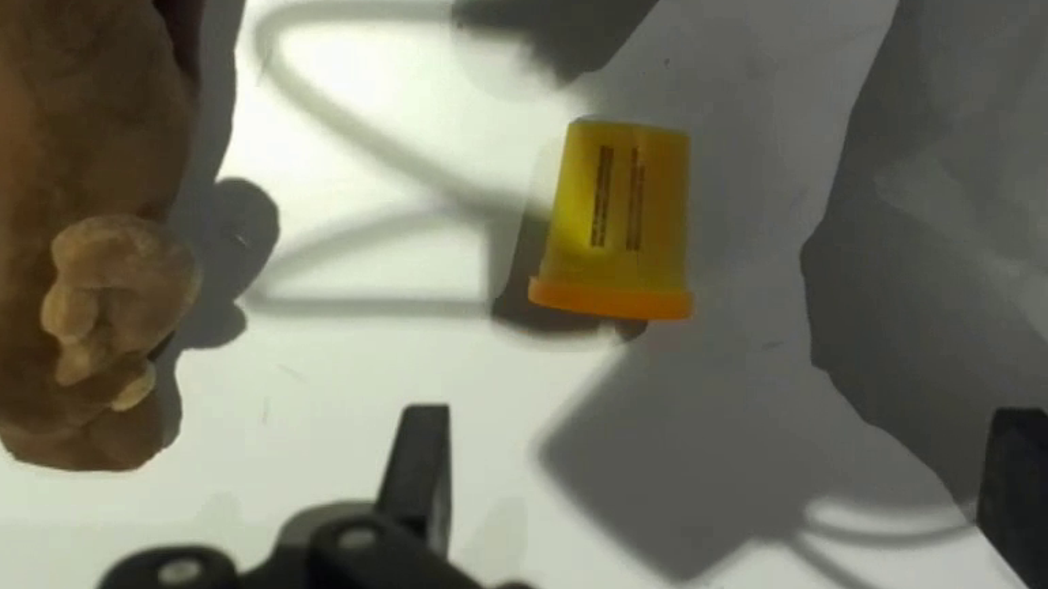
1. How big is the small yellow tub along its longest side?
5.9 cm.
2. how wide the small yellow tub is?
4.2 cm.
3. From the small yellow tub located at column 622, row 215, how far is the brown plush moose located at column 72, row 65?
15.3 cm.
